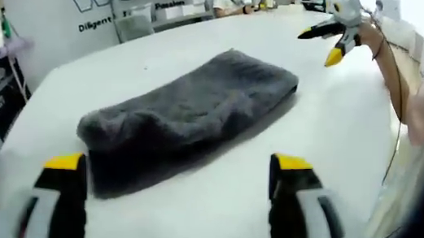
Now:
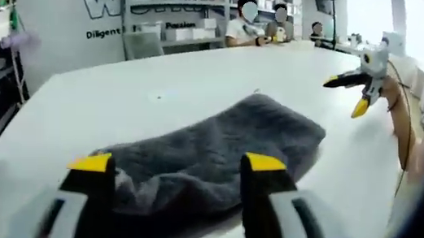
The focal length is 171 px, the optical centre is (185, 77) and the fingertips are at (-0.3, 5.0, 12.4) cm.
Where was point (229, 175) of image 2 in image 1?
[195, 117]
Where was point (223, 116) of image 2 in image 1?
[196, 72]
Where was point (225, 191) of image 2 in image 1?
[189, 128]
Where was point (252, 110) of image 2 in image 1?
[223, 64]
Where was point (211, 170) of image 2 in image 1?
[179, 114]
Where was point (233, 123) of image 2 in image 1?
[204, 76]
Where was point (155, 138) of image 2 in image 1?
[135, 98]
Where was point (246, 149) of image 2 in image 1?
[215, 97]
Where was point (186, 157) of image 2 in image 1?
[159, 107]
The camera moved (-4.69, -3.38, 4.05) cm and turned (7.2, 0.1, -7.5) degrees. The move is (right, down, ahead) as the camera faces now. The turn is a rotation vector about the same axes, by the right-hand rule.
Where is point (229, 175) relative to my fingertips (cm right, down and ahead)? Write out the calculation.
In image 1: (195, 117)
Lens distortion: too large to triangulate
Estimated depth ~ 16.8 cm
Right of the camera ~ 5.1 cm
Down from the camera ~ 11.3 cm
From the fingertips = (right, down, depth) - fingertips = (5.1, 11.3, 16.8) - (-0.3, 5.0, 12.4) = (5.4, 6.3, 4.4) cm
Is that point where the fingertips would close? no
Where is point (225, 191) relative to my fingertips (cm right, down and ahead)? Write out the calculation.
In image 1: (189, 128)
Lens distortion: too large to triangulate
Estimated depth ~ 13.6 cm
Right of the camera ~ 4.0 cm
Down from the camera ~ 11.1 cm
From the fingertips = (right, down, depth) - fingertips = (4.0, 11.1, 13.6) - (-0.3, 5.0, 12.4) = (4.3, 6.1, 1.2) cm
Is that point where the fingertips would close? no
